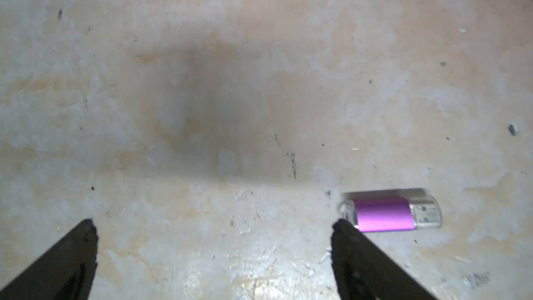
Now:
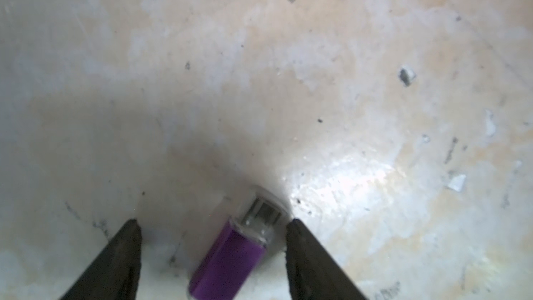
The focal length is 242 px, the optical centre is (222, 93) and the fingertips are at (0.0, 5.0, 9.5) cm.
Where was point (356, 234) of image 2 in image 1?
[460, 223]
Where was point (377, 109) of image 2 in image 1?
[489, 144]
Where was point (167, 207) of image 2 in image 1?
[335, 158]
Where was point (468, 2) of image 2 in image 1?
out of view
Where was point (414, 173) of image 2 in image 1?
[512, 195]
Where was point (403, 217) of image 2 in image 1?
[499, 224]
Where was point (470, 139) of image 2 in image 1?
out of view
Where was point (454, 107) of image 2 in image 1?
out of view
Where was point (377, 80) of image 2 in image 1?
[492, 126]
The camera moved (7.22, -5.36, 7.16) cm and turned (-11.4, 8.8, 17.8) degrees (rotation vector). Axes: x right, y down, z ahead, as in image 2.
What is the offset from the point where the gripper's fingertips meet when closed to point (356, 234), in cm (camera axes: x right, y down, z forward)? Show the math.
Match in image 1: (460, 223)
Lens distortion: small
With the camera's turn undone = (460, 223) rotated by (11.4, -8.8, -17.8) degrees = (403, 97)
Parallax in y = 97 - 234 = -137 px
Pixels from centre = 97 - 93 = 4 px
Depth = (focal length * move down - pixels from centre * move ahead) / parallax = (242 * (-5.36) - 4 * 7.16) / (-137) = (-1297.12 - 28.64) / (-137) = -1325.76 / (-137) = 9.7 cm
Right of the camera ≈ 5.4 cm
Down from the camera ≈ 5.3 cm
Offset = (right, down, depth) - fingertips = (5.4, 5.3, 9.7) - (0.0, 5.0, 9.5) = (5.4, 0.3, 0.2) cm
Would the fingertips close on that exact spot? no
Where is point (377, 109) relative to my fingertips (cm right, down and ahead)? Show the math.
Match in image 1: (489, 144)
Lens distortion: small
With the camera's turn undone = (489, 144) rotated by (11.4, -8.8, -17.8) degrees = (416, 25)
Parallax in y = 25 - 109 = -84 px
Pixels from centre = 25 - 93 = -68 px
Depth = (focal length * move down - pixels from centre * move ahead) / parallax = (242 * (-5.36) - (-68) * 7.16) / (-84) = (-1297.12 - (-486.88)) / (-84) = -810.24 / (-84) = 9.6 cm
Right of the camera = (x - centre x) * depth / focal length = (377 - 222) * 9.6 / 242 = 6.1 cm
Down from the camera = (y - centre y) * depth / focal length = (109 - 93) * 9.6 / 242 = 0.6 cm
Offset = (right, down, depth) - fingertips = (6.1, 0.6, 9.6) - (0.0, 5.0, 9.5) = (6.1, -4.4, 0.1) cm
Would the fingertips close on that exact spot? no
